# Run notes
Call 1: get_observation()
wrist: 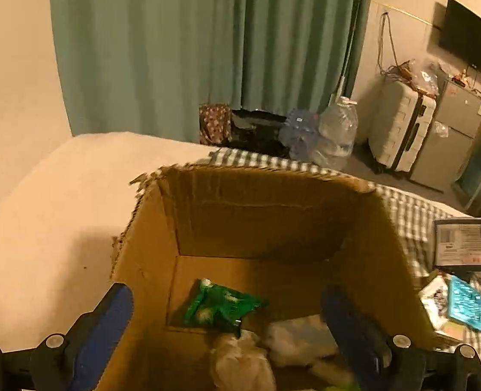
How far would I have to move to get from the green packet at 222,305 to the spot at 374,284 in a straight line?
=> 0.150 m
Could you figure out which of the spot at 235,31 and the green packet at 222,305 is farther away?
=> the spot at 235,31
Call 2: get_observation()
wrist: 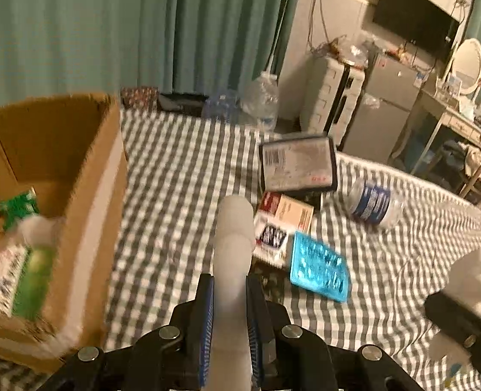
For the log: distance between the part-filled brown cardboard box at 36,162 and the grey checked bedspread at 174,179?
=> 0.212 m
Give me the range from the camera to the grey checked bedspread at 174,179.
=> 0.376 m
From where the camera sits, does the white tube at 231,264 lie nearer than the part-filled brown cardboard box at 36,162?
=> yes
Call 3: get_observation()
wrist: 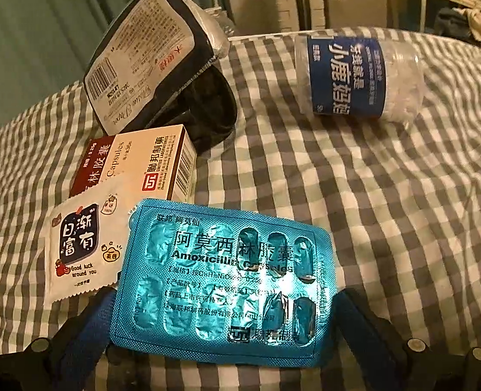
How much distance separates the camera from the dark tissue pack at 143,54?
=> 0.134 m
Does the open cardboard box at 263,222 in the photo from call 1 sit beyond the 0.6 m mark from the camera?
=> no
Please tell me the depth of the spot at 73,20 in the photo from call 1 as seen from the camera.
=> 0.445 m
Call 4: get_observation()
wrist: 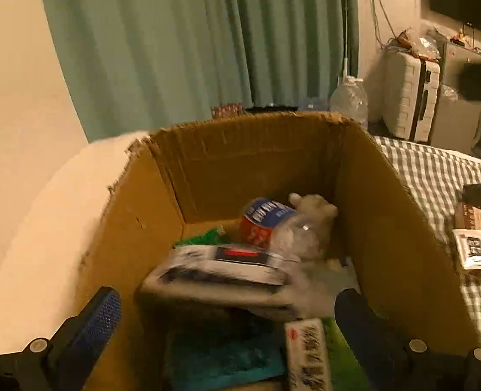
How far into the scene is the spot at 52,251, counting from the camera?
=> 0.326 m
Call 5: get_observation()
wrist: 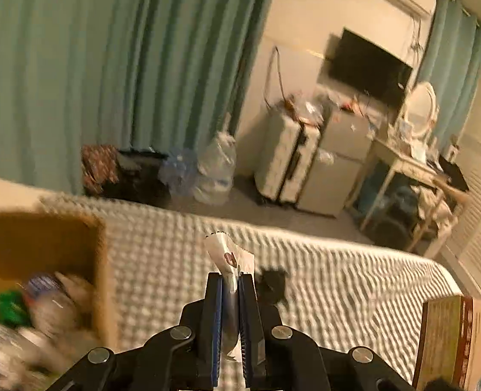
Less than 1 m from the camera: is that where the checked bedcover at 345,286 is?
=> yes
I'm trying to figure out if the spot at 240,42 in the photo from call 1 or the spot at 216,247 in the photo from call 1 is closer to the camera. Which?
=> the spot at 216,247 in the photo from call 1
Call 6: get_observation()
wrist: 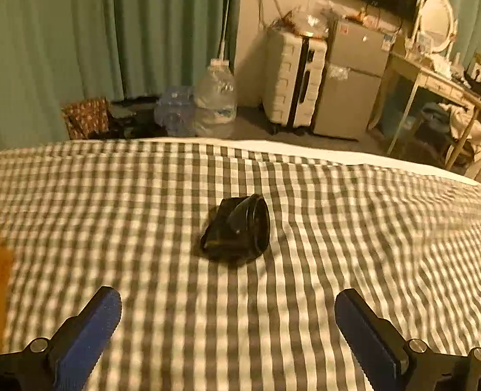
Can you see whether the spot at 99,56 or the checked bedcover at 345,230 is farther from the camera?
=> the spot at 99,56
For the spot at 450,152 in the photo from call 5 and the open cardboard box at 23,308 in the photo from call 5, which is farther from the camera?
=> the spot at 450,152 in the photo from call 5
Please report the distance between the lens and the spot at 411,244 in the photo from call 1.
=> 0.367 m
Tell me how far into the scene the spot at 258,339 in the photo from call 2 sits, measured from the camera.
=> 0.074 m
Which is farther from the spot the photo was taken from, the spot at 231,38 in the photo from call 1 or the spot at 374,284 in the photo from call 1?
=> the spot at 231,38 in the photo from call 1
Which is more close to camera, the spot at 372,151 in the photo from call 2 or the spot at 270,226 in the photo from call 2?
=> the spot at 270,226 in the photo from call 2
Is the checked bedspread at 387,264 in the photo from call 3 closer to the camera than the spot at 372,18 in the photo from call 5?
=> yes
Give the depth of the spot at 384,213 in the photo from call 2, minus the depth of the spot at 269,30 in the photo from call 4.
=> -1.269 m
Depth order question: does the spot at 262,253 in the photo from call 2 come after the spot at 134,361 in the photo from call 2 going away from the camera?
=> yes
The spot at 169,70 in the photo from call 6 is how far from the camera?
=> 1.661 m
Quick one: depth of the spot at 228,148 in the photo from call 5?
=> 1.535 m
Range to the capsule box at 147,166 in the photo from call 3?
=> 0.137 m
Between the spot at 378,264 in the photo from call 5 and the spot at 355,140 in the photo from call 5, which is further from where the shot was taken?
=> the spot at 355,140 in the photo from call 5
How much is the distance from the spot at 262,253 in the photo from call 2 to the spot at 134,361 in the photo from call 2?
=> 0.233 m
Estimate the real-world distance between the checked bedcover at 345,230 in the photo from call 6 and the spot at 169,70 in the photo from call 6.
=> 1.774 m
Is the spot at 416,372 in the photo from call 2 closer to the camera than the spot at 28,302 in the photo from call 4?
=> yes
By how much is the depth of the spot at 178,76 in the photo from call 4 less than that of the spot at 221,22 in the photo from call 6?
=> 0.468 m
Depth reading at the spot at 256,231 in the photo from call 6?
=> 0.230 m
